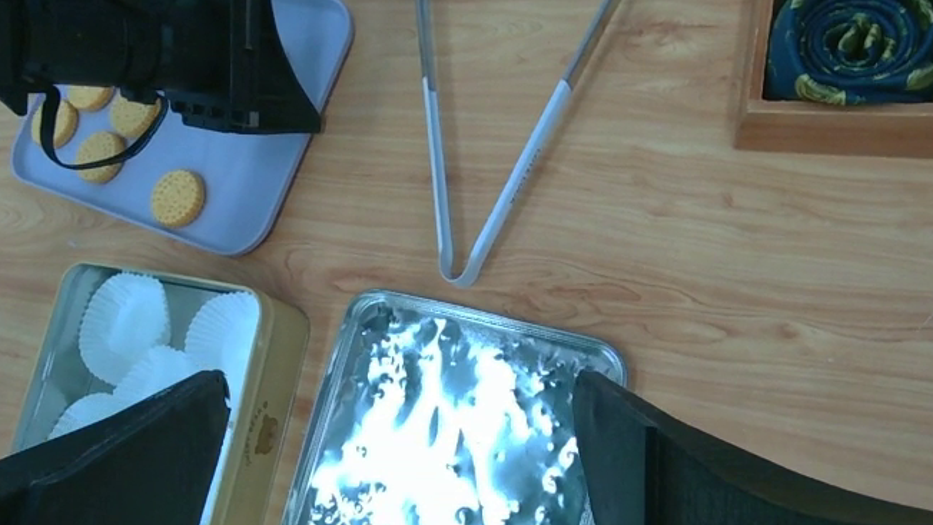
Would a small move of the gripper to the camera's left take it farther from the cookie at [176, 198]?
(a) yes (b) no
(b) no
Is a rightward sweep from the image centre the one that risks meeting the pale purple tray at [248, 165]?
(a) yes (b) no
(b) no
